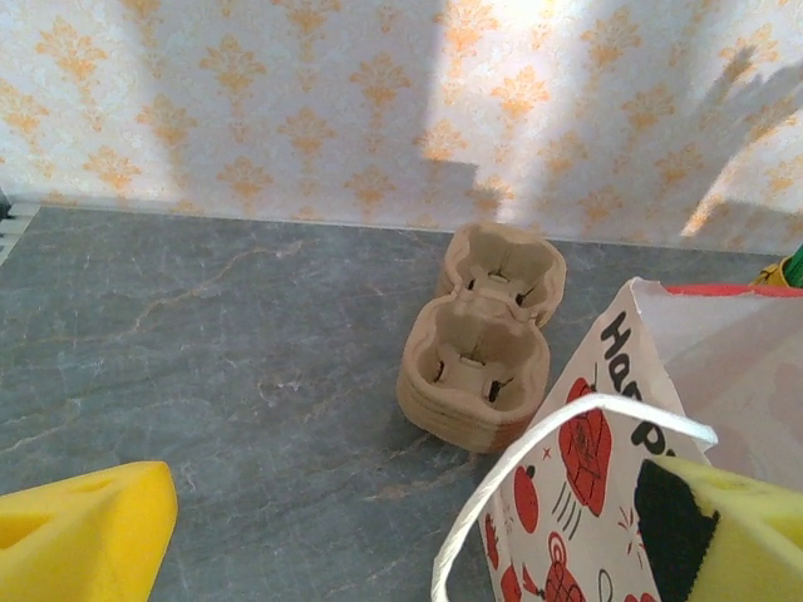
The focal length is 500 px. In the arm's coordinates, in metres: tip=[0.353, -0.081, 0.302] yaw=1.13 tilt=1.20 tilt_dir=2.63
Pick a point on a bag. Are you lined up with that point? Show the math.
Bag: at (715, 348)
Going straight down, the gripper lands: below the image
Offset right in the image ≈ 0.152 m
Offset up in the image ≈ 0.095 m
Image right, in the arm's axes = (cos(yaw), sin(yaw)) = (cos(1.13), sin(1.13)) = (0.427, 0.904)
Image up, in the arm's axes = (-sin(yaw), cos(yaw)) = (-0.904, 0.427)
Move = offset right × image right + offset up × image up = 0.152 × (0.427, 0.904) + 0.095 × (-0.904, 0.427) = (-0.021, 0.178) m
Target = tip + move = (0.353, -0.081) + (-0.021, 0.178) = (0.332, 0.097) m
Length of the move = √((-0.021)² + 0.178²) = 0.179 m
Lined up (within 0.02 m)? 0.179 ≥ 0.02, so no
